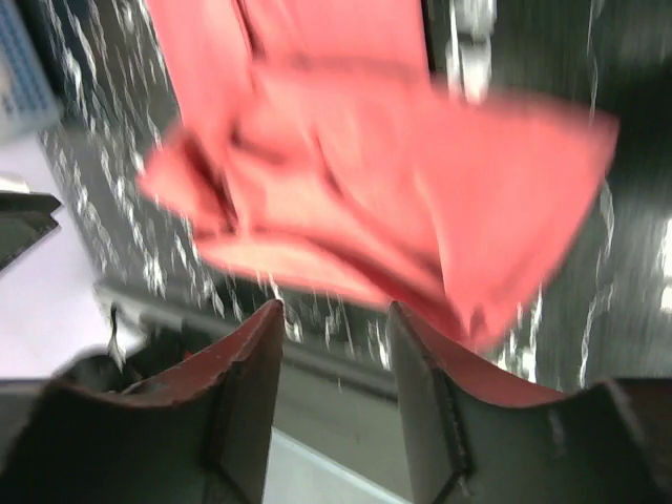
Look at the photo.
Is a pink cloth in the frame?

Yes.

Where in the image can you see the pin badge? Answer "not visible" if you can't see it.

not visible

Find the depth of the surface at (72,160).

58.4 cm.

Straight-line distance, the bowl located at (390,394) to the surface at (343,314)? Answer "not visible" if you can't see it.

not visible

